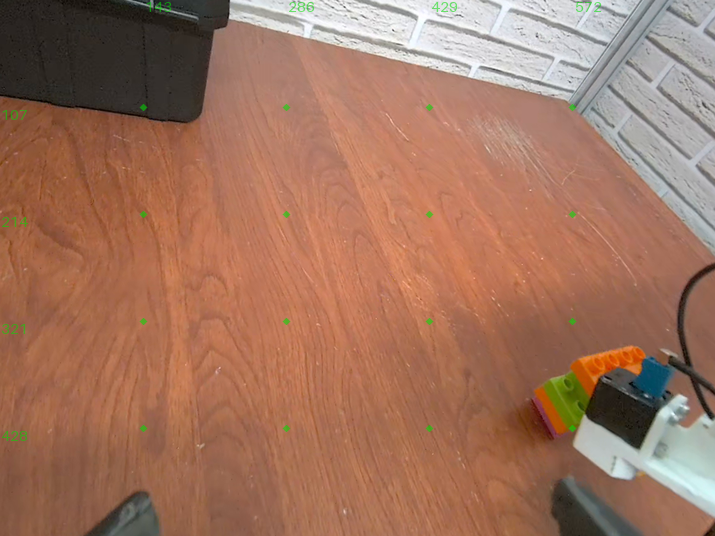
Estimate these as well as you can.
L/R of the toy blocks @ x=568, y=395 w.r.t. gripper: right
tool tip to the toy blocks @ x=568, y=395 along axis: 16 cm
